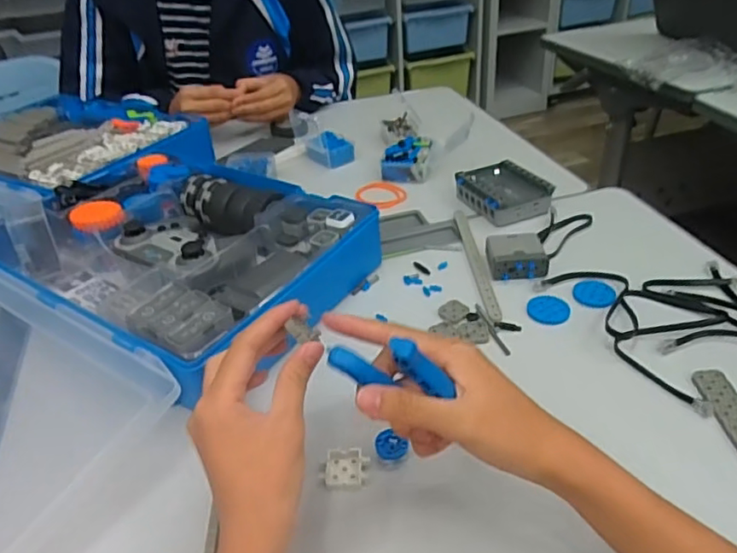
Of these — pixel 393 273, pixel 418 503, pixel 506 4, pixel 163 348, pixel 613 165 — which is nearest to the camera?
pixel 418 503

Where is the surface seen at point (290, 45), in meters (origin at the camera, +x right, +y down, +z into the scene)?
(-0.142, -0.421, 1.068)

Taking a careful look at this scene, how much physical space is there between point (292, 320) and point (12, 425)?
28.8 cm

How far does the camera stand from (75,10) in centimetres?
99.0

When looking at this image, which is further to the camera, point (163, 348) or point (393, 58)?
point (393, 58)

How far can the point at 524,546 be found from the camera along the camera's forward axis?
14.39 inches

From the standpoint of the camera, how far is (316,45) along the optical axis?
1.10 m

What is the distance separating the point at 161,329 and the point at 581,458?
32.2 centimetres

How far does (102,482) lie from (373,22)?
2.06 metres

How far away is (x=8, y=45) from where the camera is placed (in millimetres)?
1846

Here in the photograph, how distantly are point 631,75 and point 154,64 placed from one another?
0.85 metres

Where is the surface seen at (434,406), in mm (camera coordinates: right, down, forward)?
(36, 70, 314)

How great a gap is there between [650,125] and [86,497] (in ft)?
6.80

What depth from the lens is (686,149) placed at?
4.334 ft

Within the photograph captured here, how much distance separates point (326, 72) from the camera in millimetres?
1129

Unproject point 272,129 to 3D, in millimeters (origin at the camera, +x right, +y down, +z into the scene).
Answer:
(-157, -240, 956)

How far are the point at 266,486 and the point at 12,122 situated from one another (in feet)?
2.84

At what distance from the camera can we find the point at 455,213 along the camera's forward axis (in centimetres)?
69.7

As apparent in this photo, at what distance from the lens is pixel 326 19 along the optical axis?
1.08 metres

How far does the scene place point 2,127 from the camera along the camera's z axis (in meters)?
0.90

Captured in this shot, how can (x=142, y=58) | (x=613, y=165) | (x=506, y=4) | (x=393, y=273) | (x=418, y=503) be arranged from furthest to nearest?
(x=506, y=4), (x=613, y=165), (x=142, y=58), (x=393, y=273), (x=418, y=503)

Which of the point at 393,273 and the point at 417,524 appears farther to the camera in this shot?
the point at 393,273

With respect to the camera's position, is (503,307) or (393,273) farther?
(393,273)
